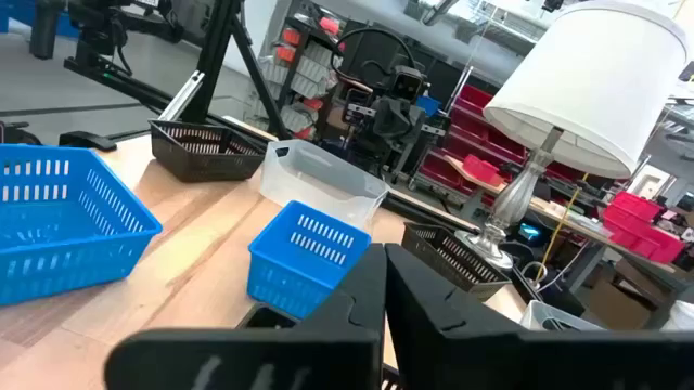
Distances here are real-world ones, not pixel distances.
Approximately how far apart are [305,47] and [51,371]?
104.89 inches

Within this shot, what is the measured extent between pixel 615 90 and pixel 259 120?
8.487ft

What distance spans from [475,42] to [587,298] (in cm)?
319.2

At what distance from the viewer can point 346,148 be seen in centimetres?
72.8

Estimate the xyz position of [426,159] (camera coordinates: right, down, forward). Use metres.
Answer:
(1.034, -0.489, 4.669)

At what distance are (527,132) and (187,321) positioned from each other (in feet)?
2.08

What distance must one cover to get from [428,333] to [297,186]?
0.49 m

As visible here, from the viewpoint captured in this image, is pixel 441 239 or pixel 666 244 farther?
pixel 666 244

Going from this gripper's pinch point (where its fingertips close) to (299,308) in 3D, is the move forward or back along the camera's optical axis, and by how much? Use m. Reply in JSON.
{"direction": "forward", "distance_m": 0.223}

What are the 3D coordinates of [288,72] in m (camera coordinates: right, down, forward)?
(-0.449, -0.933, 2.621)

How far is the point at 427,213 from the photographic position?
0.81 metres

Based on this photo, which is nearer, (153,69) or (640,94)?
(640,94)

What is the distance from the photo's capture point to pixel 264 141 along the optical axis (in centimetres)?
78.2

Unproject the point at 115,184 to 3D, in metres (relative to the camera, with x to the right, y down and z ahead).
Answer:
(-0.214, -0.011, 0.320)

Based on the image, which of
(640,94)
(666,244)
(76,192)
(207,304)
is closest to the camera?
(207,304)

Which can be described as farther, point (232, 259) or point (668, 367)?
point (232, 259)

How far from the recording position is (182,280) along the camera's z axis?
32.6cm

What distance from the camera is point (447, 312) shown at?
0.06 m

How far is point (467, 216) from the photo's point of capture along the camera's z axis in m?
2.99

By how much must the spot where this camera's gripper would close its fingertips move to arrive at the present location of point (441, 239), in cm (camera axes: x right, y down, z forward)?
(15.3, 5.8, 51.0)

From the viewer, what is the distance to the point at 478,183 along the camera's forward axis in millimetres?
2471

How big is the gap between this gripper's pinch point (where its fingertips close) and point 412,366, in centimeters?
4.0

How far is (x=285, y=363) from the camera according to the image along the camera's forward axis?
1.38 inches

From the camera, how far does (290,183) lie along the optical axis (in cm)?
54.4

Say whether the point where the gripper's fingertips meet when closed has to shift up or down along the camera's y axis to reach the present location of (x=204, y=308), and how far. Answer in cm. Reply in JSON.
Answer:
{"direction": "down", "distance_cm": 8.0}

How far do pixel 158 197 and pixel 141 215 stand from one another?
0.484ft

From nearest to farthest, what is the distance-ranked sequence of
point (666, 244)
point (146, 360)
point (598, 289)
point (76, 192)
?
point (146, 360), point (76, 192), point (666, 244), point (598, 289)
